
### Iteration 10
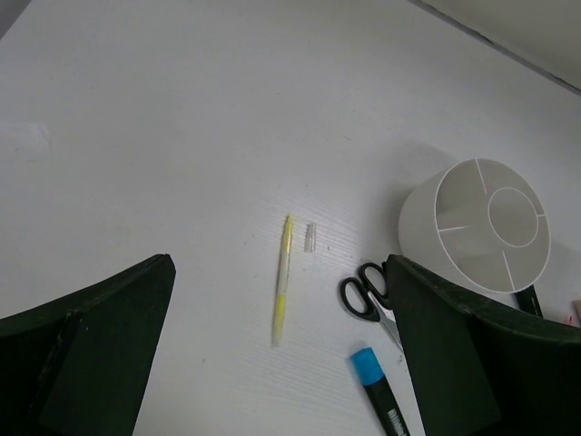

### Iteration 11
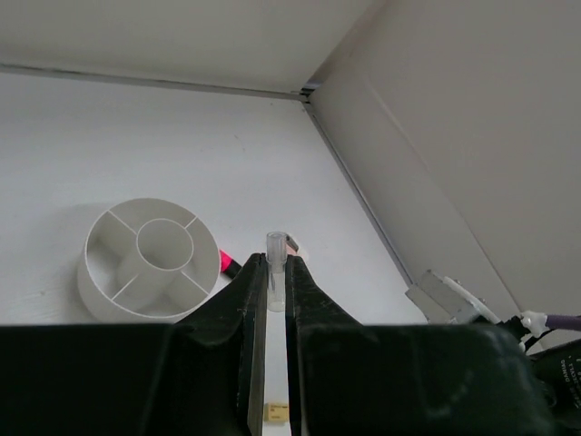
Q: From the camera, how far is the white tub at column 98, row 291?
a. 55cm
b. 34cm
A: b. 34cm
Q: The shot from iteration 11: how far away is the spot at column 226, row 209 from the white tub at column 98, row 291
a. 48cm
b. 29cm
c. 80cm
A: b. 29cm
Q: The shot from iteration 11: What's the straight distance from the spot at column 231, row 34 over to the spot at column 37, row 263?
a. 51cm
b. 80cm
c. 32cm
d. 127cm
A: a. 51cm
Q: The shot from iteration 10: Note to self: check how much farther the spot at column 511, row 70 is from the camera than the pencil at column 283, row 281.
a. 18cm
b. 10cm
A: a. 18cm
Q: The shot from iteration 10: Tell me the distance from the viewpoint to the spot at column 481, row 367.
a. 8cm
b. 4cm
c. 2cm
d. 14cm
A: a. 8cm
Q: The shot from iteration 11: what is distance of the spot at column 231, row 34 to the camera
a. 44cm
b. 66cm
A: b. 66cm
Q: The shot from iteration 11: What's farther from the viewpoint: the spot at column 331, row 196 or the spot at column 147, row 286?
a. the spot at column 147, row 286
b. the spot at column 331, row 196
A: b. the spot at column 331, row 196
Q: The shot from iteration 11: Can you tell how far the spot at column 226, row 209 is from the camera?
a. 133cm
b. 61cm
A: b. 61cm
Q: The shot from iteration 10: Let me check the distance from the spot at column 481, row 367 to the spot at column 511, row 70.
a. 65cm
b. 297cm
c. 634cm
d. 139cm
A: a. 65cm
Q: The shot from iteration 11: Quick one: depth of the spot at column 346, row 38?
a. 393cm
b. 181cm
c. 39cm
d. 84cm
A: d. 84cm
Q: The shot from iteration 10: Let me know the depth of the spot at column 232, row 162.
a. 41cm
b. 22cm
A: a. 41cm
